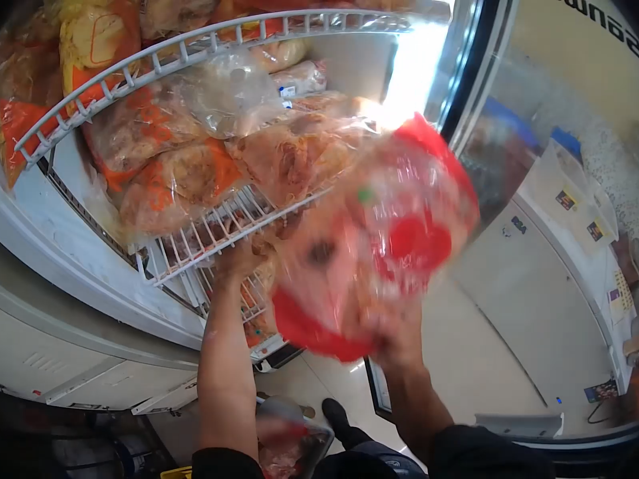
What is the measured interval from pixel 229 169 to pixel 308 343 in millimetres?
260

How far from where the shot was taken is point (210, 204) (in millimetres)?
313

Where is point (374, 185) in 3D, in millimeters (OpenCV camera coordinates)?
(46, -45, 200)

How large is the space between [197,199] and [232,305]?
16.7cm

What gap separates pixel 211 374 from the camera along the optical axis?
0.808 feet

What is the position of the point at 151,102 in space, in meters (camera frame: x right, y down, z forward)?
(-0.219, -0.179, 0.229)

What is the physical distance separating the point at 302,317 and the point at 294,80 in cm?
42.3

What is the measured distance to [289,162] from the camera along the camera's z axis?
0.955ft

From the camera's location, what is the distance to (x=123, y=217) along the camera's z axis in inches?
10.47

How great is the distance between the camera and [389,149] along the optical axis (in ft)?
0.69

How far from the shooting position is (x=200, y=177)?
0.31 meters

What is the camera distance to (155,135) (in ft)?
0.82

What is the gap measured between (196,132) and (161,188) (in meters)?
0.09

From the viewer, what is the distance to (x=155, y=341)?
347 mm

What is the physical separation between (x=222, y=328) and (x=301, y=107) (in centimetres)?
36.5

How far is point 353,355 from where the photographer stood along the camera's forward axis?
20.2cm

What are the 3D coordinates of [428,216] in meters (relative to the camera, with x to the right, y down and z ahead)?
(0.092, -0.019, 0.194)
